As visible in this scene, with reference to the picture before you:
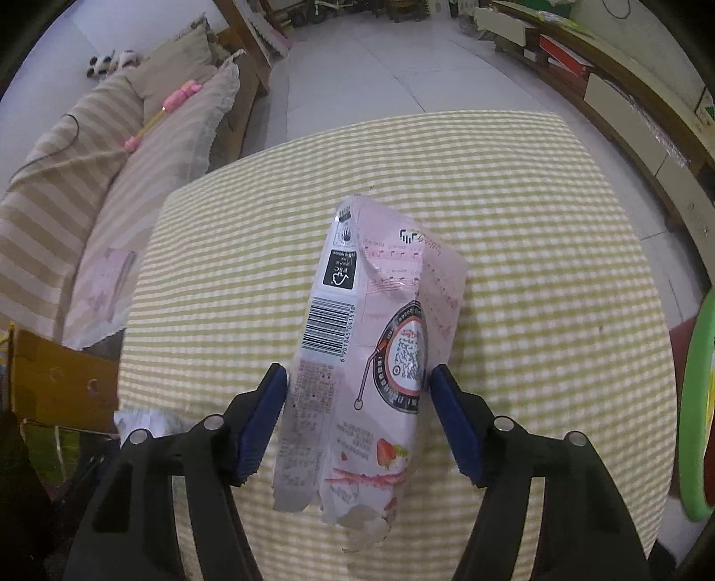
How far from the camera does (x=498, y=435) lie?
0.065 m

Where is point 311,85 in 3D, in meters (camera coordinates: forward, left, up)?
(1.218, 0.278, 1.249)

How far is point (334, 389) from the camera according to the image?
0.335 ft

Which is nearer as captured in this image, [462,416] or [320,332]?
[462,416]

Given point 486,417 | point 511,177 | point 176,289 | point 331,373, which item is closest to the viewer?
point 486,417

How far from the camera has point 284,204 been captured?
0.722 feet

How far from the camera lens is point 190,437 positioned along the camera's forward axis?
0.061 m

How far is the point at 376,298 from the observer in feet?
0.354

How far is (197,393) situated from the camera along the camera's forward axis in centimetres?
17.7

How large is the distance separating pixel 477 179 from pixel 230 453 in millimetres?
224

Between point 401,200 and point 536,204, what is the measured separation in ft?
0.344

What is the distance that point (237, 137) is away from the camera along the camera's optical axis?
0.833 m

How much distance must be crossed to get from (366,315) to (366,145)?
19.0cm

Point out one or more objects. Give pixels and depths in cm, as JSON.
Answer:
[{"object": "flattened pink drink carton", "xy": [380, 340], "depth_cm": 10.1}]

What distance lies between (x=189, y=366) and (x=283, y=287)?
10.5 cm

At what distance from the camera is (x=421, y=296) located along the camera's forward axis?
10.5cm

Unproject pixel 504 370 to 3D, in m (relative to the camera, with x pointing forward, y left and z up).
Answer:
(0.136, -0.082, -0.040)

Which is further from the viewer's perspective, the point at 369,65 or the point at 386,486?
the point at 369,65
